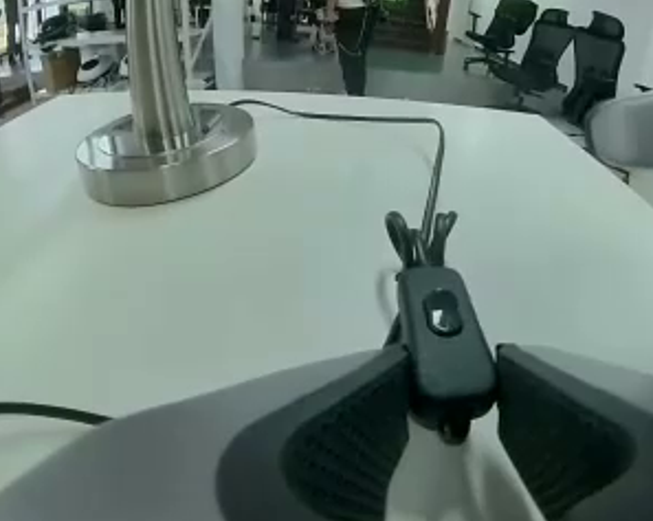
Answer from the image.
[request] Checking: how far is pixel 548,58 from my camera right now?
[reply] Approximately 83 in.
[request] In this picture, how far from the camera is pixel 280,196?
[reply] Approximately 10 in.
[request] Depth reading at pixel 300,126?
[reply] Approximately 14 in.
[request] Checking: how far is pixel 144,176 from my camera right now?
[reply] Approximately 9 in.
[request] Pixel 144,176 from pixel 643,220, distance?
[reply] Approximately 16 in.
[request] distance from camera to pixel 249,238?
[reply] Approximately 8 in.
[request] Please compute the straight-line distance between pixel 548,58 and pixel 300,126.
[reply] Approximately 121 in.
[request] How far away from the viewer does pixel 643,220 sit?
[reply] Approximately 8 in.
